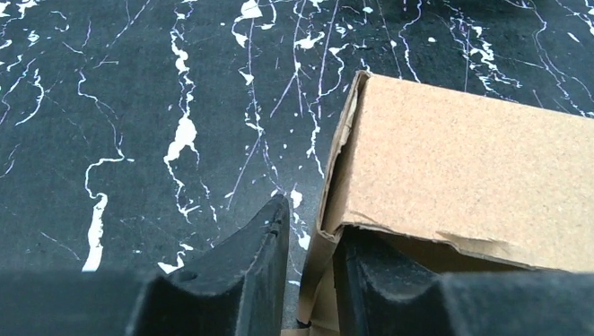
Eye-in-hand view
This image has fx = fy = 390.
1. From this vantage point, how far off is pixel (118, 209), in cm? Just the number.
18
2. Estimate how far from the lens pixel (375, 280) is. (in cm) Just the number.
7
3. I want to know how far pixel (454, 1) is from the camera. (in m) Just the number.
0.27
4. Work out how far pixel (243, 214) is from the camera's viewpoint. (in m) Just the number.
0.18
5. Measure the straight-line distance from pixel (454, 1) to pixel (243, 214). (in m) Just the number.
0.22
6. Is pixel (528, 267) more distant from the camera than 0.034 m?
yep
